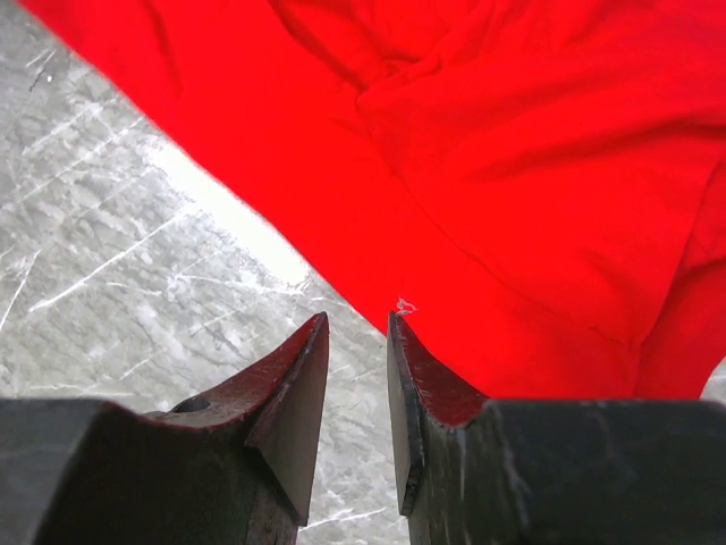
1. So how far away from us is the spot at <483, 36> in this picture?
9.6 inches.
2. Which lies at a shorter distance from the camera: the spot at <323, 413> or the spot at <437, 400>?
The spot at <437, 400>.
3. What's the distance between the spot at <455, 56> and the spot at <437, 400>?
8.8 inches.
4. Is the camera more than 5 inches away from the spot at <455, 56>?
Yep.
5. Work out how far the spot at <117, 141> is from the camera's viewpoint.
12.4 inches.
6. Is the spot at <252, 139> further away from the camera than the spot at <625, 154>?
Yep.
7. How far are the spot at <625, 154> and the spot at <323, 413> from each other?
9.3 inches.
